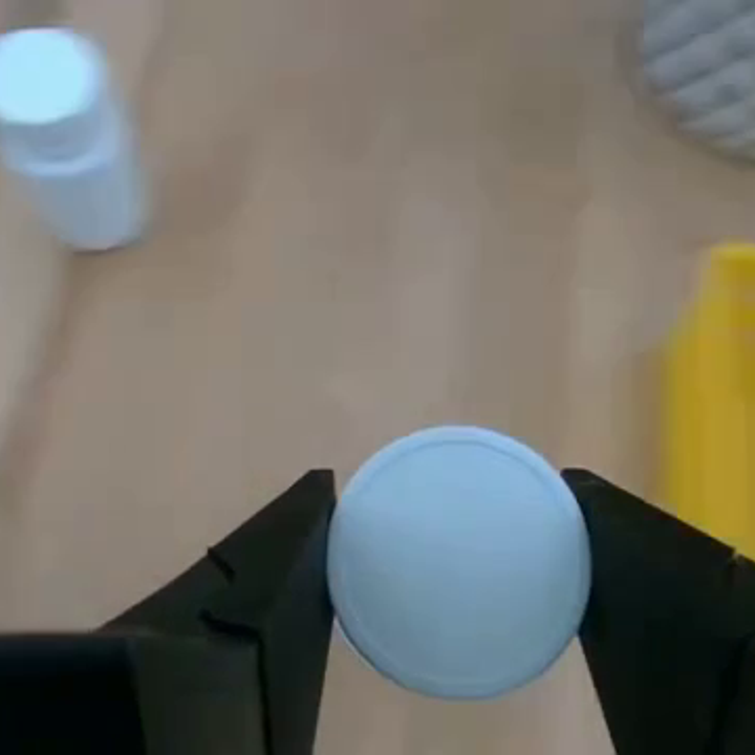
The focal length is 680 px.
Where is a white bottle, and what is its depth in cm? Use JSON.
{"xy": [42, 93], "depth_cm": 19.9}
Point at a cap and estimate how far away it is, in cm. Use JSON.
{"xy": [456, 527], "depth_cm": 9.5}
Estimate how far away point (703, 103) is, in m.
0.29
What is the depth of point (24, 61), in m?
0.20
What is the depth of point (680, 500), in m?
0.23
